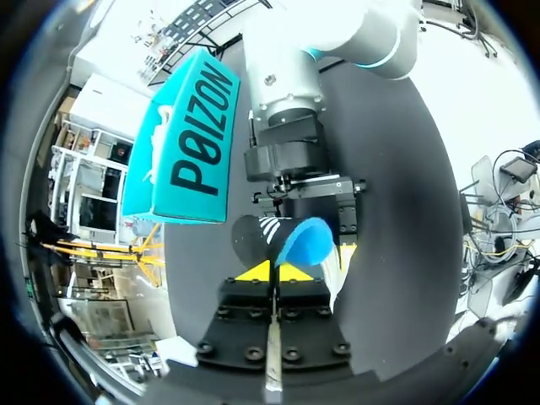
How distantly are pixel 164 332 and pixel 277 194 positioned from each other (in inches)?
125.84

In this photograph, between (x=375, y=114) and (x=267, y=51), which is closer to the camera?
(x=267, y=51)

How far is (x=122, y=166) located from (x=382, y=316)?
10.445 ft

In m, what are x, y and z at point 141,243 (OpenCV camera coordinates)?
(-1.929, 0.655, 2.030)

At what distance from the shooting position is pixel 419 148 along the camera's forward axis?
18.8 centimetres

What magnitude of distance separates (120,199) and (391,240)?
3096 millimetres

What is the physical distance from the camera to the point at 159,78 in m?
2.412

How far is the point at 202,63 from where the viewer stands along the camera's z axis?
30.0 cm

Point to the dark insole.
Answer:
[287, 240]

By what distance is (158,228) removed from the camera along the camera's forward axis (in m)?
1.964

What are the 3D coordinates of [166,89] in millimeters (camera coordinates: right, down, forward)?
(-331, -343, 403)

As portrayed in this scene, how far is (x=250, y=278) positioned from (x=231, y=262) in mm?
256

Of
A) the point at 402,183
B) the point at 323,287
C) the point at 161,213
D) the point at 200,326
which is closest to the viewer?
the point at 323,287

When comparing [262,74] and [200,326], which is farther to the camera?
[200,326]

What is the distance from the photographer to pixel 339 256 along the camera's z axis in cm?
18.8

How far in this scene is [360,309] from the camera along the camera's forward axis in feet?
0.640

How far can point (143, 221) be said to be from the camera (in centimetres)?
179.6

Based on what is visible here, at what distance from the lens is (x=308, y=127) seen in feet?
0.531
